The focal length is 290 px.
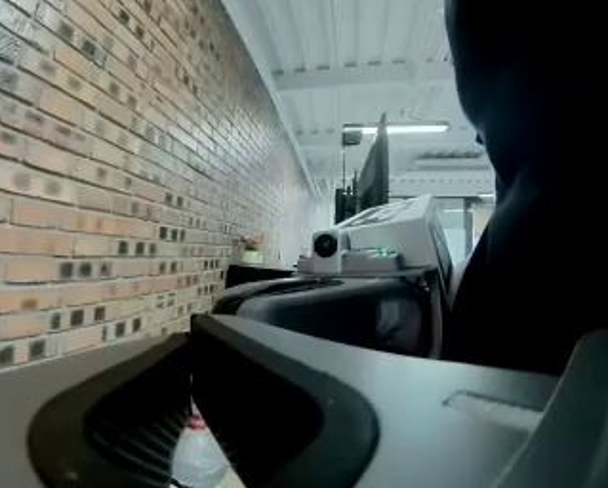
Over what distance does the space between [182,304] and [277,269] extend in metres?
0.593

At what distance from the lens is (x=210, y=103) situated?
1.221 metres

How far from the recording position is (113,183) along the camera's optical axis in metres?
0.642

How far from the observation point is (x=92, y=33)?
456mm

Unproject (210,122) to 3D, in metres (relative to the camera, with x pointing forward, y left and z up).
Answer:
(1.241, 0.422, 0.577)

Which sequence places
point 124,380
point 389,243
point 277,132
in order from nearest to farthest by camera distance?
point 124,380 < point 389,243 < point 277,132

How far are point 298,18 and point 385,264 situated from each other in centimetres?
273.0

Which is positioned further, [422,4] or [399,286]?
[422,4]

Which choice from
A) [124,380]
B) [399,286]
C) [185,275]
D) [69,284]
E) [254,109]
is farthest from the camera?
[254,109]

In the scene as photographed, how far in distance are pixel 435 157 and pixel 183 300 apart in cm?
539.5

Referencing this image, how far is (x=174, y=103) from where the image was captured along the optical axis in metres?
0.901

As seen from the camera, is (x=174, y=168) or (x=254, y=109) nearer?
(x=174, y=168)

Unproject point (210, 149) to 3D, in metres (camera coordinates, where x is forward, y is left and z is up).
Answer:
(1.270, 0.428, 0.447)

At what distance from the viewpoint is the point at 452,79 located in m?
3.006

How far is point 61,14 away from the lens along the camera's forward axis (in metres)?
0.350

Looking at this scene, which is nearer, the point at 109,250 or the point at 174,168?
the point at 109,250

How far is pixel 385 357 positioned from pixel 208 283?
1.393 metres

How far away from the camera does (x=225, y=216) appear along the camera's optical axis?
60.93 inches

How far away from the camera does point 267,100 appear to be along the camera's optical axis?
243.1cm

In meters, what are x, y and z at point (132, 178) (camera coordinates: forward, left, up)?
(0.720, 0.493, 0.182)

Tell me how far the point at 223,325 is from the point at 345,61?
3.490m

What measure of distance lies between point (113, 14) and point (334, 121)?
4.059 m

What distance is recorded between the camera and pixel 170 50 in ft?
2.701
